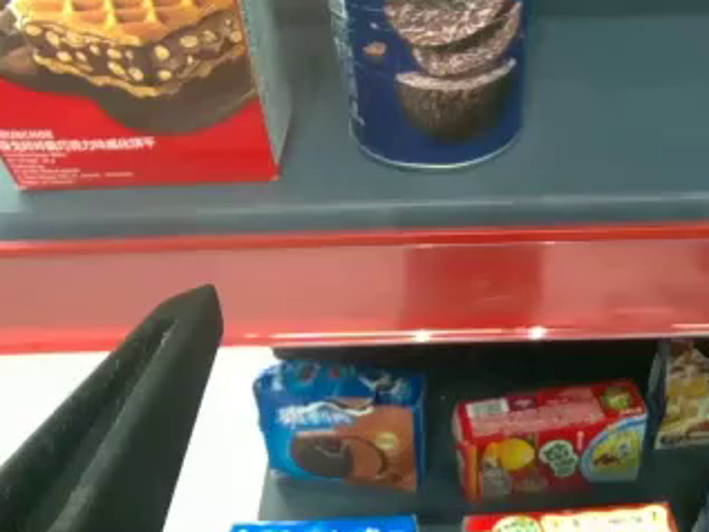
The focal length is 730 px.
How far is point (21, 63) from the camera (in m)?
0.219
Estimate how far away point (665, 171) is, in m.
0.256
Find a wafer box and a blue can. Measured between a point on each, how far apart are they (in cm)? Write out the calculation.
Wafer box: at (106, 45), depth ≈ 21.4 cm
Blue can: at (430, 5), depth ≈ 21.2 cm
Difference in the image plane ≈ 9.6 cm
Depth difference = 21.4 − 21.2 = 0.2 cm
Total distance = √(difference in the image plane² + depth difference²) = √(9.6² + 0.2²) = 9.6 cm
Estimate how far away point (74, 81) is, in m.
0.223
